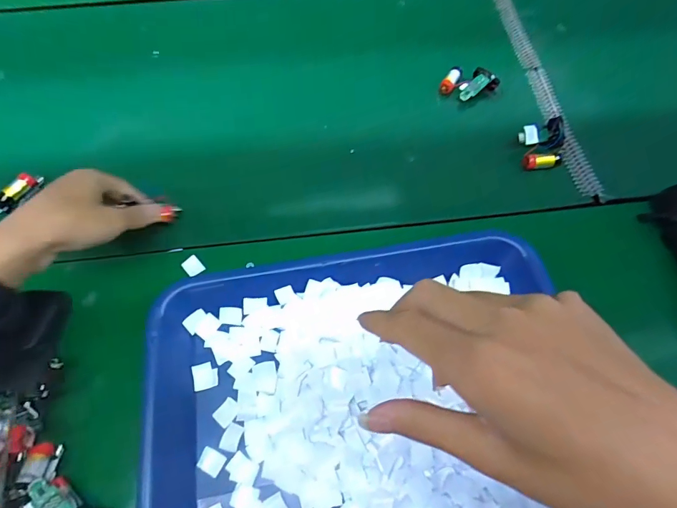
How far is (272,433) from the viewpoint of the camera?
309 millimetres

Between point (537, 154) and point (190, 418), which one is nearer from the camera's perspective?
point (190, 418)

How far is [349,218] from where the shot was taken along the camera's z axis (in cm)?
58.4

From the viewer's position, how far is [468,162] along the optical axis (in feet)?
1.577

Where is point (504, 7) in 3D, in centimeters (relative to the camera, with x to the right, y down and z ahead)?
(22.9, -33.9, 54.7)

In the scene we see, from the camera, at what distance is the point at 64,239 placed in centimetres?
27.6

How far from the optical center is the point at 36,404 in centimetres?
31.5

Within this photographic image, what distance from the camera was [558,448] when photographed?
0.469 ft

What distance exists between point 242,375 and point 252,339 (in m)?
0.031

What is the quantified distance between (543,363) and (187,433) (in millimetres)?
270

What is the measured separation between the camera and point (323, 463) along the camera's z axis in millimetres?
298

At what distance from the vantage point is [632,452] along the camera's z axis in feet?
0.457

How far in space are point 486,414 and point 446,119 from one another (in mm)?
416

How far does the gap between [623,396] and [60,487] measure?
35.3cm

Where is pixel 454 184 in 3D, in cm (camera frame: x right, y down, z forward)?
(14.4, -8.7, 49.6)

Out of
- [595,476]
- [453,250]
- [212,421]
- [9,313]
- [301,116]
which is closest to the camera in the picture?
[595,476]

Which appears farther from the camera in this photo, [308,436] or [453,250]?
[453,250]

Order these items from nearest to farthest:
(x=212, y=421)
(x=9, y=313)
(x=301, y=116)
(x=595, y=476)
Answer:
(x=595, y=476) < (x=9, y=313) < (x=212, y=421) < (x=301, y=116)

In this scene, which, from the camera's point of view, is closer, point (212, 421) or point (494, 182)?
point (212, 421)

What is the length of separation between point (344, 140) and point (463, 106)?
17.0 centimetres

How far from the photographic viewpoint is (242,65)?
57.6 centimetres

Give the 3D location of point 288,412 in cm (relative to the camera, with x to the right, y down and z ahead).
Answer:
(-4.0, 12.6, 31.6)

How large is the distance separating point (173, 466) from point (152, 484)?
0.85 inches
